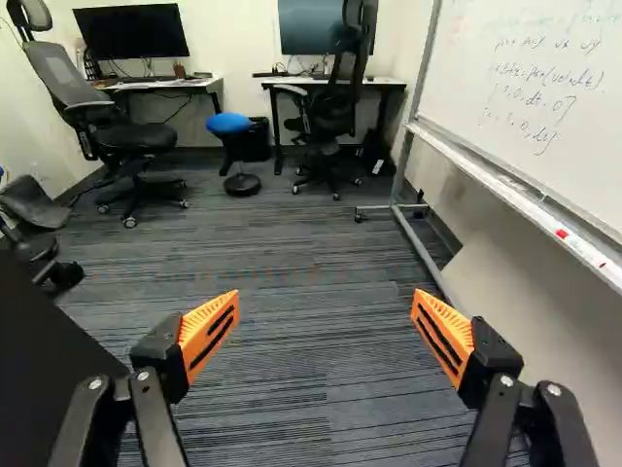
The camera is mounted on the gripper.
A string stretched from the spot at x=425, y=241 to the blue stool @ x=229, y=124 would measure 1.59 meters.
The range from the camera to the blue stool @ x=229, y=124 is 1.64 meters.
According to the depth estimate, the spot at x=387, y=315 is 1.14 meters from the camera.
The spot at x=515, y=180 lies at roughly 0.72 meters from the camera.
